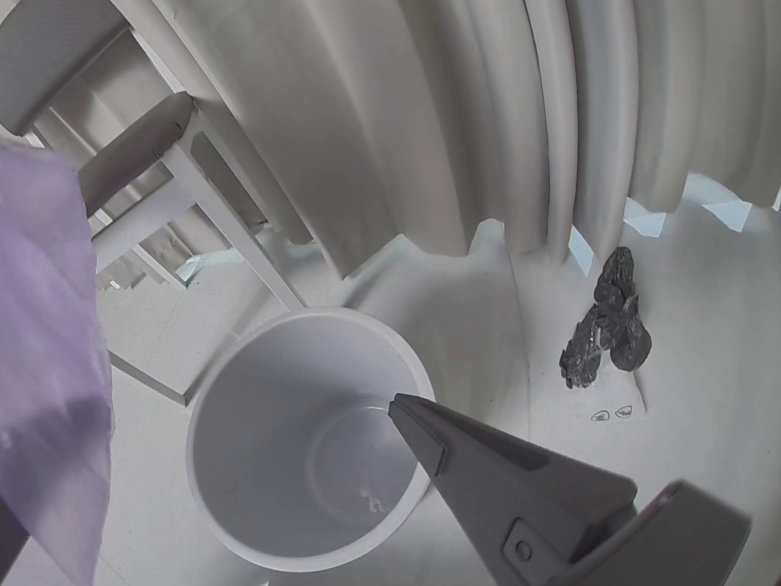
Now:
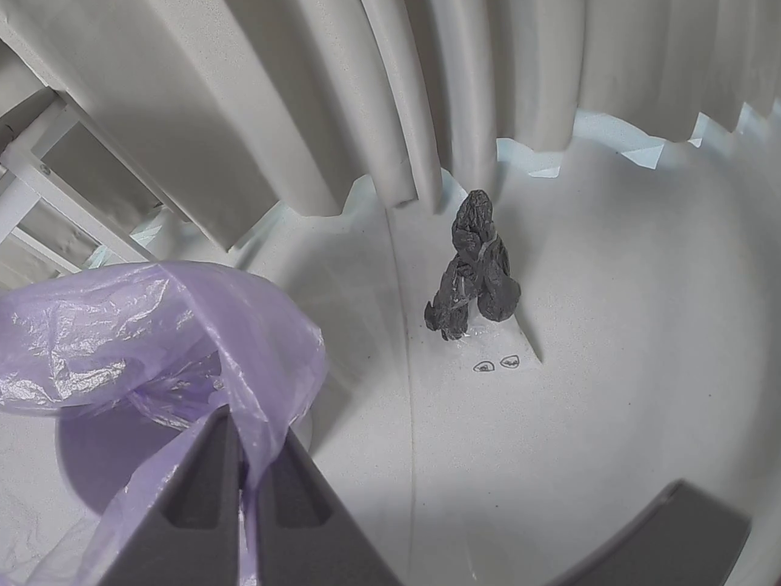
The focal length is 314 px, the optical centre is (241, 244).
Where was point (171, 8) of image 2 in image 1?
[343, 31]
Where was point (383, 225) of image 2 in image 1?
[506, 271]
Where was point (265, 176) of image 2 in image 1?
[392, 209]
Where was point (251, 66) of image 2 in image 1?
[421, 99]
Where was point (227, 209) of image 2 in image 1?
[353, 238]
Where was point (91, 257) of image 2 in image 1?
[182, 267]
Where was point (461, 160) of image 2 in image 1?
[592, 215]
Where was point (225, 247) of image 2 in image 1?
[342, 275]
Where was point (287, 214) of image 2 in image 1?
[407, 250]
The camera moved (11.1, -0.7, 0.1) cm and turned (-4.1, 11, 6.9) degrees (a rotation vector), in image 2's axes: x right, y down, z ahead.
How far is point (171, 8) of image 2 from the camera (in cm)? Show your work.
Same point in image 1: (343, 31)
Lens distortion: too large to triangulate
Depth by eye ≈ 31.9 cm
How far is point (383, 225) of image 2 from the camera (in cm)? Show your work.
Same point in image 1: (506, 271)
Lens distortion: too large to triangulate
Depth by eye ≈ 48.7 cm
